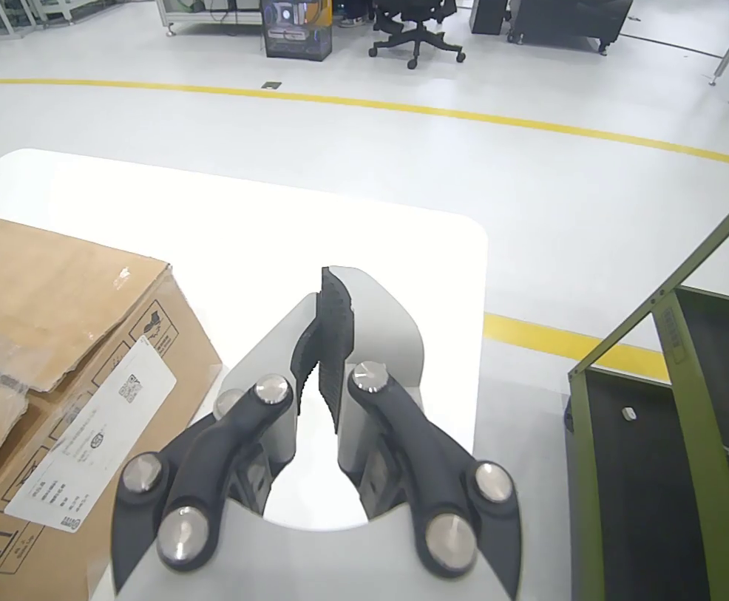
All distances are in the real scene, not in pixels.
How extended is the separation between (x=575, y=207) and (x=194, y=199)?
5.353ft

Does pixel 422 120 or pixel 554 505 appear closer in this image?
pixel 554 505

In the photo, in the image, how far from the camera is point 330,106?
2116 millimetres

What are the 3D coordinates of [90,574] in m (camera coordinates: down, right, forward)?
(0.230, -0.227, 0.257)

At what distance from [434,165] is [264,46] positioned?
206.8cm

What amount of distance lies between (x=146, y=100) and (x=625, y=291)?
283.8cm

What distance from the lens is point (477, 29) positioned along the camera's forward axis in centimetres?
307.1

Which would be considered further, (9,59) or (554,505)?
(9,59)

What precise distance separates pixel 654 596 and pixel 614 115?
2.49 metres

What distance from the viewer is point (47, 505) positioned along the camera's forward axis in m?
0.20

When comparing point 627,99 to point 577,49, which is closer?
point 627,99

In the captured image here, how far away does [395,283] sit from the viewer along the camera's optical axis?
47.3cm

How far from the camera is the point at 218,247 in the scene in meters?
0.50

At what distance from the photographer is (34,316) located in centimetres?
22.0

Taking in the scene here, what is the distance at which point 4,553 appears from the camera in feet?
0.59

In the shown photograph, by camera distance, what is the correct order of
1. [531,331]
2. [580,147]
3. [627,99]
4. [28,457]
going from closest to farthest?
[28,457]
[531,331]
[580,147]
[627,99]

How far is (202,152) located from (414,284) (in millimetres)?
1769

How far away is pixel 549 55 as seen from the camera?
282.7cm

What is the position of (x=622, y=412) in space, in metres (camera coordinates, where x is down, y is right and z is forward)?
(0.284, 0.643, 0.932)

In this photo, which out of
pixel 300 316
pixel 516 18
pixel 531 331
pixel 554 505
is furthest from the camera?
pixel 516 18

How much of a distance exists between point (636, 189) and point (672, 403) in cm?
121.8

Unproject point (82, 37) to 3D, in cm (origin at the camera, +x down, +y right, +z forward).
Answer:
(-258.8, -275.1, 297.0)

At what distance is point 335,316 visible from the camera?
113 mm
